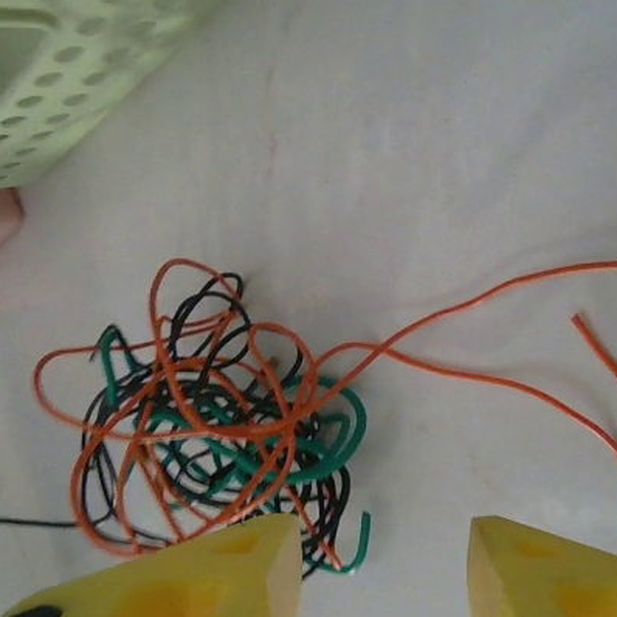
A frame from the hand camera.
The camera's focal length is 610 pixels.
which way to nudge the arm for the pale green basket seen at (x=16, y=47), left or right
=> The pale green basket seen at (x=16, y=47) is positioned to the gripper's left.
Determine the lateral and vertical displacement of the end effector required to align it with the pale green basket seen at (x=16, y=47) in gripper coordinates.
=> The alignment correction needed for the pale green basket seen at (x=16, y=47) in the gripper frame is 3.7 inches left and 2.6 inches up.
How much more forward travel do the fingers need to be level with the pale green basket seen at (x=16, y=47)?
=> Along the gripper's pointing direction, the pale green basket seen at (x=16, y=47) lies ahead of the fingertips by 3.9 inches.
